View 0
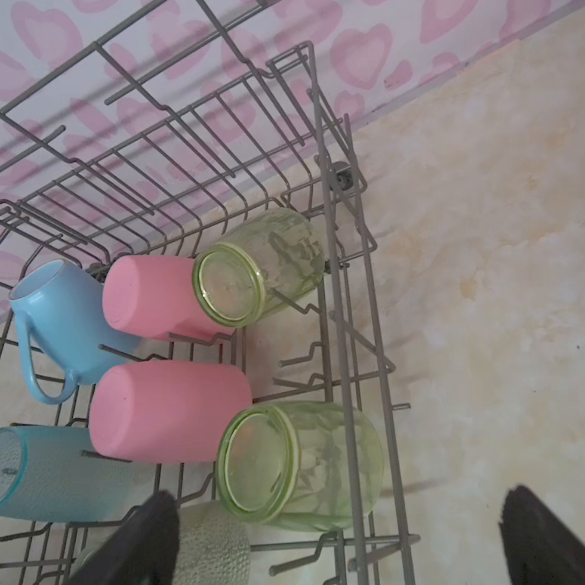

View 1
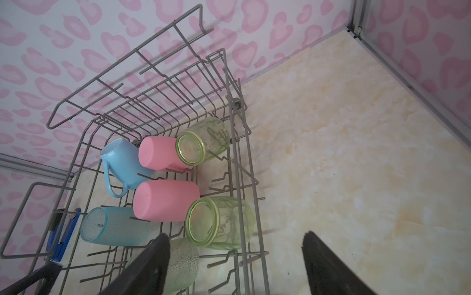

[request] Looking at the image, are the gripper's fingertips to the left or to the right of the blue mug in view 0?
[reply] right
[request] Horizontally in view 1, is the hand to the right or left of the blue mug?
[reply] right
